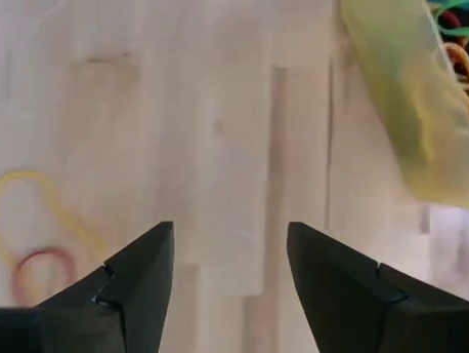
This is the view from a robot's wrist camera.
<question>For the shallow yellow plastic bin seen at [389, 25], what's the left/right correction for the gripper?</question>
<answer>10.1 centimetres right, approximately.</answer>
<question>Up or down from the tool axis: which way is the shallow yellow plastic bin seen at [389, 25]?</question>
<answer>You'd move up.</answer>
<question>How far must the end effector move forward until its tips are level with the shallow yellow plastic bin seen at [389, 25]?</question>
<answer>12.8 centimetres more.</answer>
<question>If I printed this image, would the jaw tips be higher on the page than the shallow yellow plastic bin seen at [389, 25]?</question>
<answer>No.</answer>
